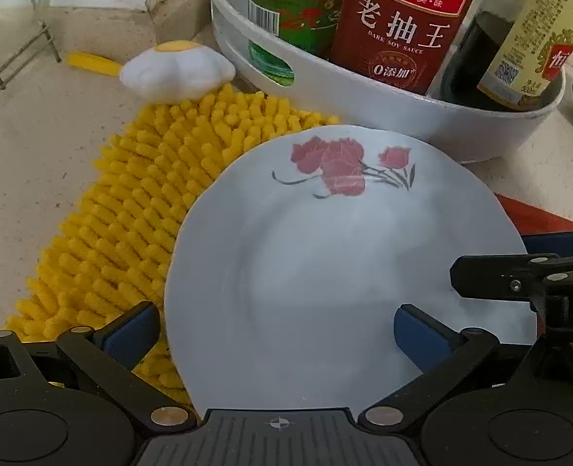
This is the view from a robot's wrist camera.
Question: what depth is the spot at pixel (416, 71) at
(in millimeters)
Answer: 162 millimeters

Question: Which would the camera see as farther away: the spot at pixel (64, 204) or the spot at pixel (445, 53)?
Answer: the spot at pixel (64, 204)

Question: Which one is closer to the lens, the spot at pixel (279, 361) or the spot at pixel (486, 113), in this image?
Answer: the spot at pixel (279, 361)

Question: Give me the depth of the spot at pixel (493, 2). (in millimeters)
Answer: 149 millimeters

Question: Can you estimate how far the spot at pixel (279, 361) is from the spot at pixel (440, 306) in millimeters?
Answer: 75 millimeters

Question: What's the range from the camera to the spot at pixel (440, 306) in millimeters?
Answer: 151 millimeters

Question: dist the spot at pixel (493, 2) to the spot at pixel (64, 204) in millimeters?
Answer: 276 millimeters

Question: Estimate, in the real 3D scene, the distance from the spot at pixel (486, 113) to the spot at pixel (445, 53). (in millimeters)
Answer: 39 millimeters

